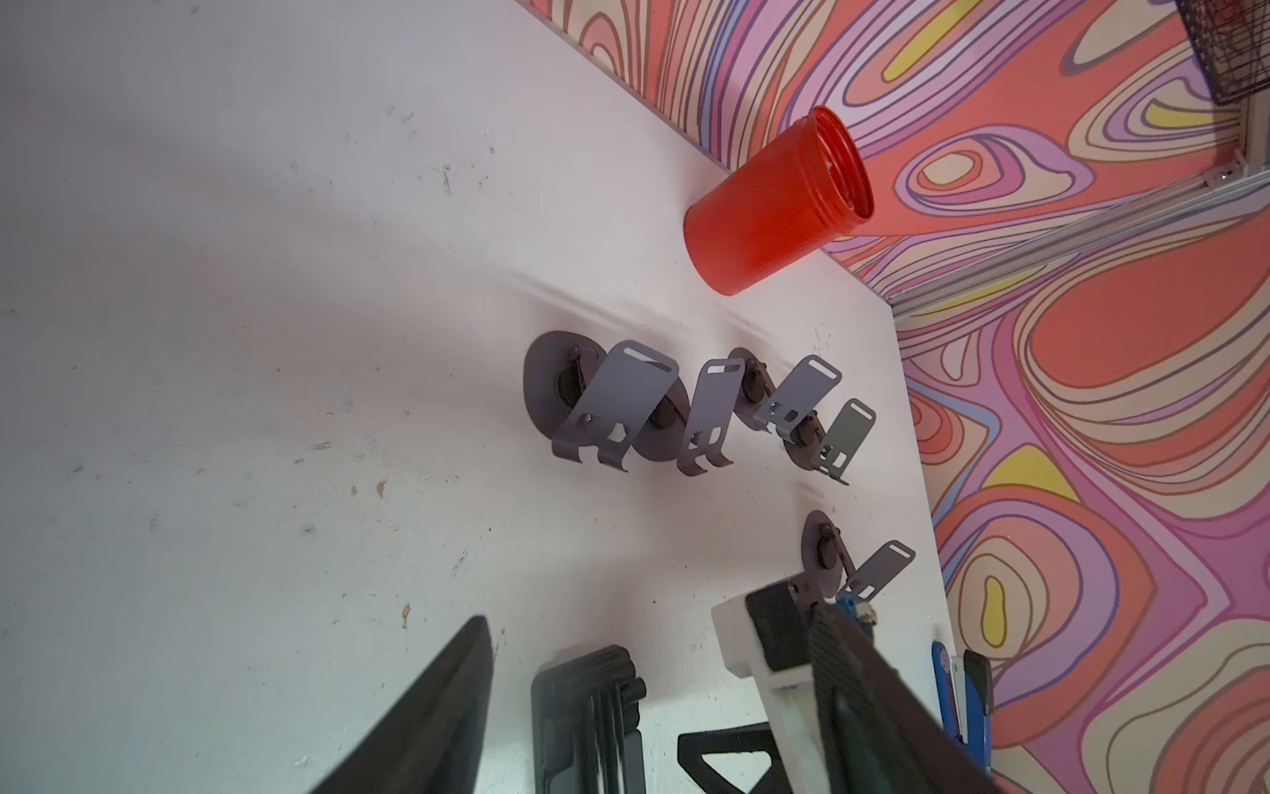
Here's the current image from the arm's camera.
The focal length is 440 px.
depth to the red cup (millimeters) = 403
range to the white table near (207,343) (millimeters) = 209
the red cup grasp width (millimeters) = 101
Euclidean the black phone stand near (588,722)–the red cup near (777,207) (millimeters) = 398
the black phone stand camera range (millimeters) = 259
